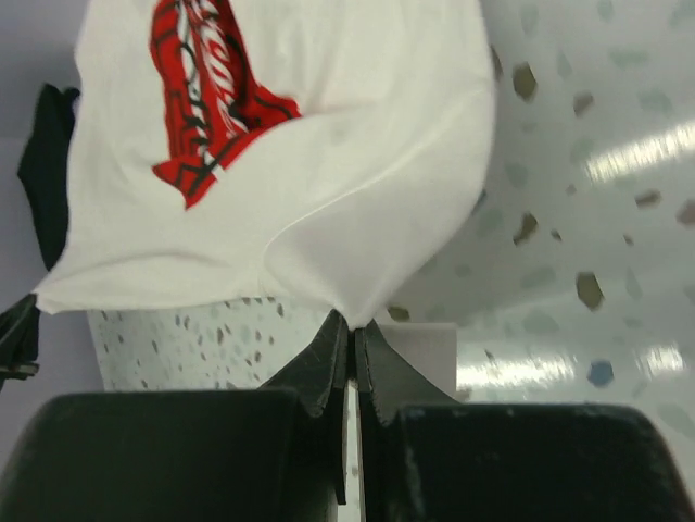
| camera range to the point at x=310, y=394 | 7.7 centimetres |
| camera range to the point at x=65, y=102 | 61.9 centimetres |
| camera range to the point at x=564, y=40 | 22.6 centimetres |
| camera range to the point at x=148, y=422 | 3.2 centimetres |
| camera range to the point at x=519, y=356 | 26.3 centimetres |
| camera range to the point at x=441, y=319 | 29.6 centimetres |
